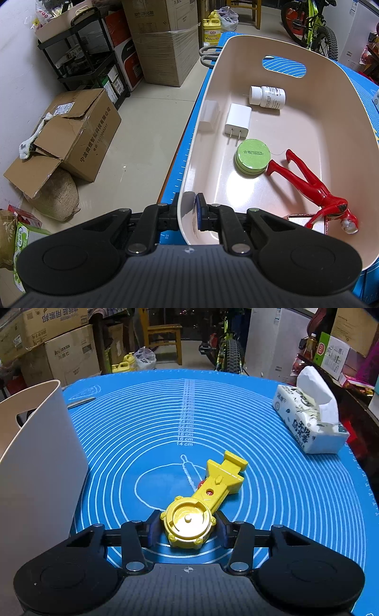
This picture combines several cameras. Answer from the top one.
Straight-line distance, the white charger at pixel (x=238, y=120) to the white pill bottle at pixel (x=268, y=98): 74 millimeters.
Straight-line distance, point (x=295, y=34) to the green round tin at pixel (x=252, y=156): 1980 millimeters.
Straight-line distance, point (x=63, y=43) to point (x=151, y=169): 896 millimeters.
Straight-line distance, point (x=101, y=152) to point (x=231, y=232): 834 millimeters.
